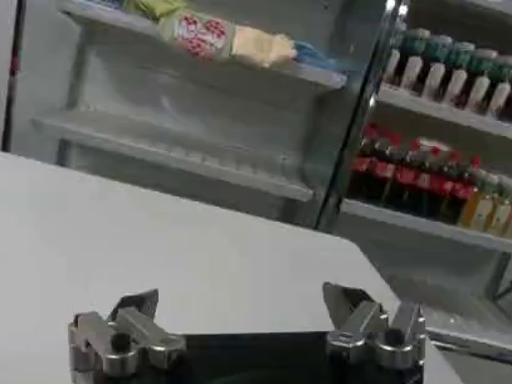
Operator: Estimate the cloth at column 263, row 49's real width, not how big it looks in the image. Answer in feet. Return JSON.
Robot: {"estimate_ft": 0.3}
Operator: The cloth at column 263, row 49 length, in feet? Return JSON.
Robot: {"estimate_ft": 0.6}
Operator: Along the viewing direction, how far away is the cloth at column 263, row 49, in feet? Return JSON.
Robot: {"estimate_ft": 4.0}
